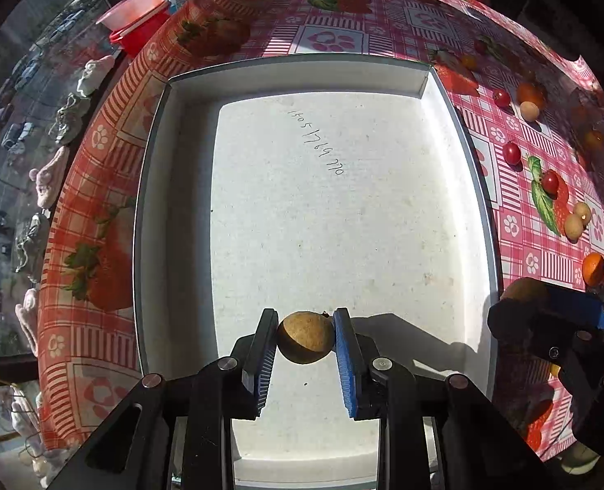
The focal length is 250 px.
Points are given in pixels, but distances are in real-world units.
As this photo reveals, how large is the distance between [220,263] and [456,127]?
189mm

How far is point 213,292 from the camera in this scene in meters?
0.15

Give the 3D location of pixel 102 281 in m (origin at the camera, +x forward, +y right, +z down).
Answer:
(0.141, -0.146, 0.026)

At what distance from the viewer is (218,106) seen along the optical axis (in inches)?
6.92

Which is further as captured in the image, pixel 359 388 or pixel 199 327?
pixel 199 327

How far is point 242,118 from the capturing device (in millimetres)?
173

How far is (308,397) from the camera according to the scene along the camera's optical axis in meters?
0.14

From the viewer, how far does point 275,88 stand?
0.570 feet

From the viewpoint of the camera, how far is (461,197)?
15.6 centimetres

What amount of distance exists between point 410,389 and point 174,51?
0.29m

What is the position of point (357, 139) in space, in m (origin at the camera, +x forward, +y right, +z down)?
(0.167, 0.039, -0.075)

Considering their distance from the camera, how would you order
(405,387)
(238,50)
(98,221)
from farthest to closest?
(238,50) → (98,221) → (405,387)

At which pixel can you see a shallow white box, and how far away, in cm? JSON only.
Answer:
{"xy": [155, 200], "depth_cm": 14.4}

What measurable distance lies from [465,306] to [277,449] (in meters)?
0.16

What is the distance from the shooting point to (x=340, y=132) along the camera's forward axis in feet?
0.55

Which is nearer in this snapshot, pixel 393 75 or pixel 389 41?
pixel 393 75

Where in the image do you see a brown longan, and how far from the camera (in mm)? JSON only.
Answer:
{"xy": [305, 337], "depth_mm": 103}

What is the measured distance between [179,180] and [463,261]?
0.21m

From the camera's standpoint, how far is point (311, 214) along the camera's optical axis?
0.16 metres
